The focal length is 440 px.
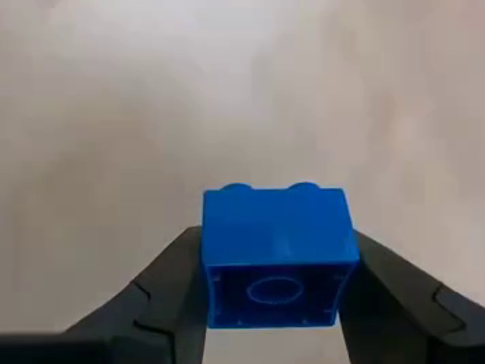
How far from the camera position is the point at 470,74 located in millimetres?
177

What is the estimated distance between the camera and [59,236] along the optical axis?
0.153 meters

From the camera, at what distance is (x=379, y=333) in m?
0.079

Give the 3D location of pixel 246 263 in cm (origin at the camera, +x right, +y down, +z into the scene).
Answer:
(0.1, 1.5, 8.1)

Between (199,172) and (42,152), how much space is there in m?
0.054

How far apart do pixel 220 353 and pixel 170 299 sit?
0.115 meters

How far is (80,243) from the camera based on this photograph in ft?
0.509

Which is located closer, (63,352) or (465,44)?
(63,352)

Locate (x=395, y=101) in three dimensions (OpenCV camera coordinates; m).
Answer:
(0.059, -0.031, 0.172)

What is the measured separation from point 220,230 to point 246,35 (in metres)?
0.092

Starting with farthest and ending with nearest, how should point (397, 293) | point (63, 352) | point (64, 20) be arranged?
point (64, 20) → point (397, 293) → point (63, 352)

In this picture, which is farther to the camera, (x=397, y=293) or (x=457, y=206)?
(x=457, y=206)

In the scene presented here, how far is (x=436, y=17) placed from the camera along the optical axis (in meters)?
0.169

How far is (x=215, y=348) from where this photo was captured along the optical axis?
0.570 feet

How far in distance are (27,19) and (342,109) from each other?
0.372 ft

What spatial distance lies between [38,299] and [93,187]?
4.5 cm

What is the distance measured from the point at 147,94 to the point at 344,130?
2.92 inches

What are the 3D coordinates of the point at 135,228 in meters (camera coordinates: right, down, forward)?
(-0.038, 0.017, 0.158)

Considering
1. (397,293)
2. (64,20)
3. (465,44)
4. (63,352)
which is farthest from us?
(465,44)

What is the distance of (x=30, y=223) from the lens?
0.492ft

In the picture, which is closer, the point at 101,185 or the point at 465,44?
the point at 101,185

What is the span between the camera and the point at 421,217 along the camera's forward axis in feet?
0.602

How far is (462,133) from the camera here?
0.181 meters
